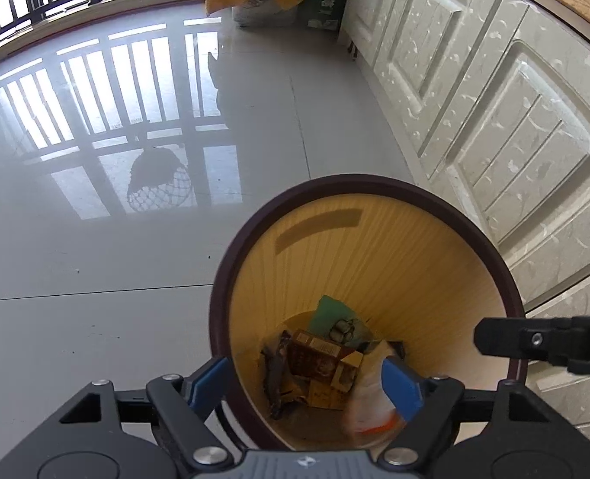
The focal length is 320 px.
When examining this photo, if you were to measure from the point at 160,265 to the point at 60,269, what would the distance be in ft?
0.68

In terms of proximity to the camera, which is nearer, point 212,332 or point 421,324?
point 212,332

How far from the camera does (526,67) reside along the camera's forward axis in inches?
11.21

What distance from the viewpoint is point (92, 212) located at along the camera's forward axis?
54.4 cm

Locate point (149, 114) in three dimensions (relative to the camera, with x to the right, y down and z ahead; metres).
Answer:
(-0.361, -0.325, 0.712)

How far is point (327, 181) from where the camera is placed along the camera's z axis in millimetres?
271

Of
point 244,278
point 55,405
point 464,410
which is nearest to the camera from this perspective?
point 464,410

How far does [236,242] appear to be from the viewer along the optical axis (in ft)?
0.76

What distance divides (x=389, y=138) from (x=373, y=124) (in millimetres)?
59

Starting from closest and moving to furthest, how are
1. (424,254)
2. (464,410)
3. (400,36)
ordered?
1. (464,410)
2. (424,254)
3. (400,36)

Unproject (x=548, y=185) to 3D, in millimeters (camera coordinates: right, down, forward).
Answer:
(287, -74, 283)

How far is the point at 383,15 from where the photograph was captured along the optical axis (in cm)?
65.5

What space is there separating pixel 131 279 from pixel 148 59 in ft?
2.67

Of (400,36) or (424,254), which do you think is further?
(400,36)

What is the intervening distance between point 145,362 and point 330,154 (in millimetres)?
532

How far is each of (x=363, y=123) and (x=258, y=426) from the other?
733 millimetres

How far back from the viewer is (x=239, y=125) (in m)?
0.70

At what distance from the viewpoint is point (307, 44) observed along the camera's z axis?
3.231ft

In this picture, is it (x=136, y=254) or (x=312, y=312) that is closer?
(x=312, y=312)

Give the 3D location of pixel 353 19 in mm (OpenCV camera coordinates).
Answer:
(176, -716, 851)

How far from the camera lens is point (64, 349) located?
402 mm

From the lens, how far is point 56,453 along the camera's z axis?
44 mm

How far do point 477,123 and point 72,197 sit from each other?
0.75 metres
